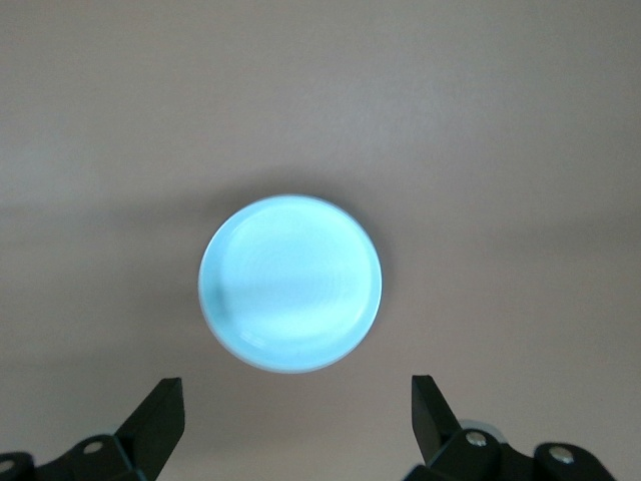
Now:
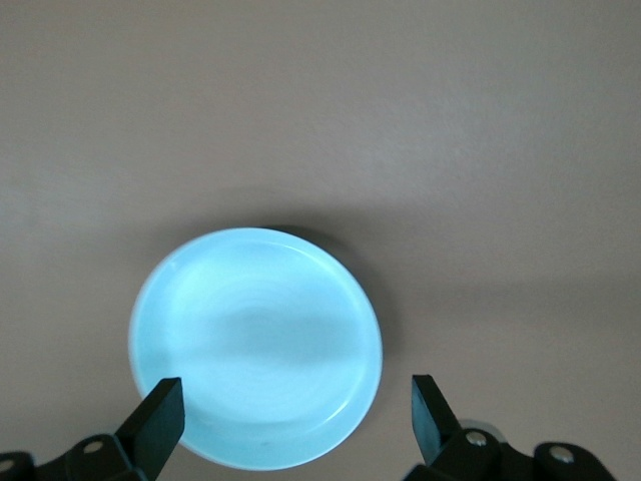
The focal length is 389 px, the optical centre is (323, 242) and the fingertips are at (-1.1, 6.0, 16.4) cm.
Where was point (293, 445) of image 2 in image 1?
[319, 352]
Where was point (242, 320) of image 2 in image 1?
[279, 265]
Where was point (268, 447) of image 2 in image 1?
[302, 355]
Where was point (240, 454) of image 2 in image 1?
[283, 361]
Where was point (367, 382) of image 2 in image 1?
[369, 308]
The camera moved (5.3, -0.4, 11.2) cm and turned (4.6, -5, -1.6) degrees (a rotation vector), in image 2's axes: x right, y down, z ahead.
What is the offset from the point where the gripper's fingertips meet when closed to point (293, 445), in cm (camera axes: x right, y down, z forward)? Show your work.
Same point in image 1: (319, 352)
Lens distortion: small
Corrected for the turn = (319, 352) rotated by (-4.6, 5, 1.6) degrees = (350, 387)
Shift in y = 387 - 445 = -58 px
Pixels from centre = 387 - 242 = 145 px
Depth = (focal length * move down - pixels from centre * move ahead) / shift = (389 * (-0.4) - 145 * 11.2) / (-58) = (-155.6 - 1624) / (-58) = -1779.6 / (-58) = 30.7 cm
Right of the camera ~ -2.3 cm
Down from the camera ~ 16.2 cm
Offset = (right, down, depth) - fingertips = (-2.3, 16.2, 30.7) - (-1.1, 6.0, 16.4) = (-1.2, 10.2, 14.3) cm
Between the fingers? no
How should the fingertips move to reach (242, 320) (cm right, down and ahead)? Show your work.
Same point in image 1: (279, 265)
Lens distortion: small
Corrected for the turn = (279, 265) rotated by (-4.6, 5, 1.6) degrees = (312, 296)
Shift in x = 312 - 242 = 70 px
Pixels from centre = 312 - 323 = -11 px
Depth = (focal length * move right - pixels from centre * move ahead) / shift = (389 * 5.3 - (-11) * 11.2) / 70 = (2061.7 - (-123.2)) / 70 = 2184.9 / 70 = 31.2 cm
Right of the camera = (x - centre x) * depth / focal length = (242 - 323) * 31.2 / 389 = -6.5 cm
Down from the camera = (y - centre y) * depth / focal length = (320 - 242) * 31.2 / 389 = 6.3 cm
Offset = (right, down, depth) - fingertips = (-6.5, 6.3, 31.2) - (-1.1, 6.0, 16.4) = (-5.4, 0.3, 14.8) cm
Between the fingers? no
